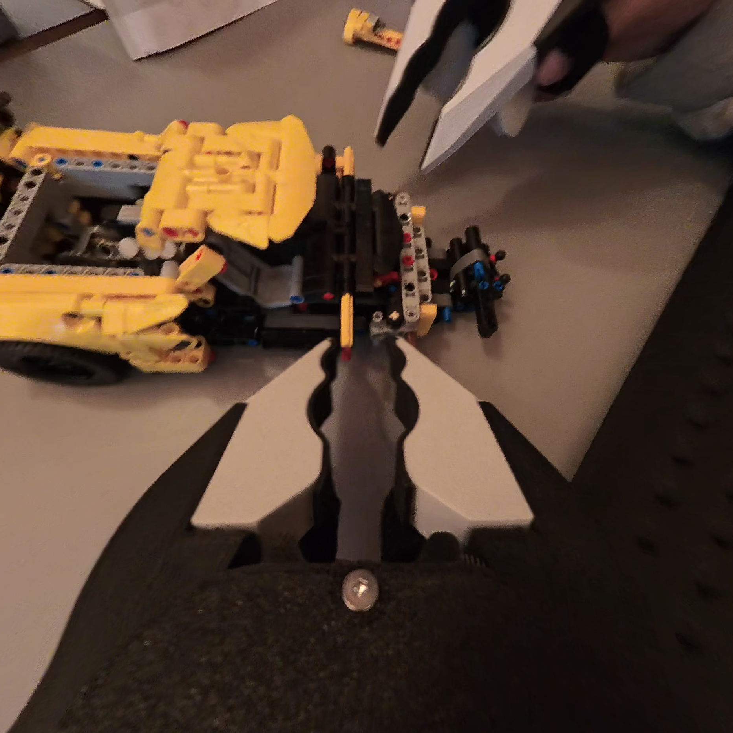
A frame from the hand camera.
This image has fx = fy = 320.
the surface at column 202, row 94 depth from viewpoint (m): 0.25
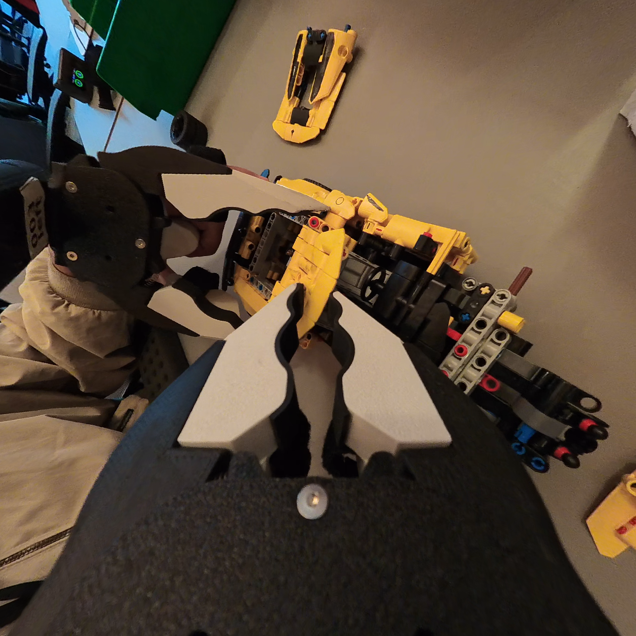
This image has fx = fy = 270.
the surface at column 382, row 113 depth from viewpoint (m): 0.22
